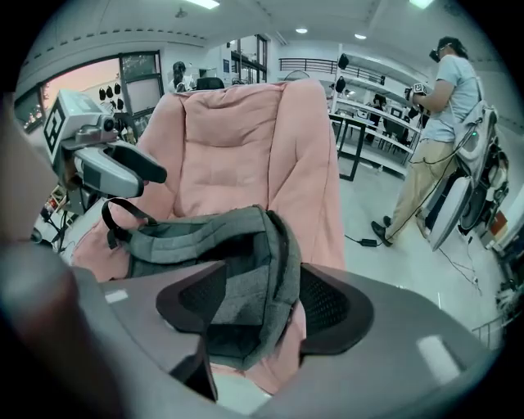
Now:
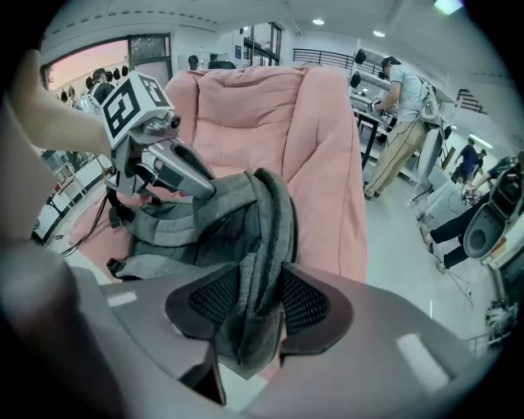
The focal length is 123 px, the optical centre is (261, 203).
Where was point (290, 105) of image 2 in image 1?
[271, 121]
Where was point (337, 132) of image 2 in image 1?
[314, 147]
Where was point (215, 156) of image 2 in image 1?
[205, 176]
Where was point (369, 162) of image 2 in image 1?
[360, 163]
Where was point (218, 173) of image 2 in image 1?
[208, 191]
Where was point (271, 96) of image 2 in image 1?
[253, 114]
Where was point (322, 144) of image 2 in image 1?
[300, 161]
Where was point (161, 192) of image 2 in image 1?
[156, 214]
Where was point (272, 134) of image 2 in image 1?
[256, 151]
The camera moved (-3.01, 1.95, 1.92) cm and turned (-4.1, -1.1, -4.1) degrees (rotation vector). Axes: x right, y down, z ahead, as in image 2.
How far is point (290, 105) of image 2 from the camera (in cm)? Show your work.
Same point in image 1: (271, 121)
Lens distortion: too large to triangulate
Depth by eye ≈ 32.5 cm
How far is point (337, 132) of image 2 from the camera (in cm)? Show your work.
Same point in image 1: (314, 147)
Lens distortion: too large to triangulate
Depth by eye ≈ 21.0 cm
